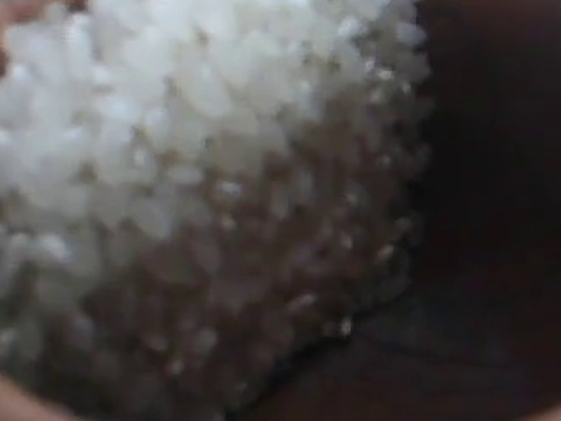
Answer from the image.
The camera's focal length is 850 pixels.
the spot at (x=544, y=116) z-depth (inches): 4
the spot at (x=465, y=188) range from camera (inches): 4
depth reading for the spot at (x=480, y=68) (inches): 4
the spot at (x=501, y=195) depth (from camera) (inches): 4
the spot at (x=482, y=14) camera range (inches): 4
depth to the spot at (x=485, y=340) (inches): 4
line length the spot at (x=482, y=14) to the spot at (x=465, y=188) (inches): 1
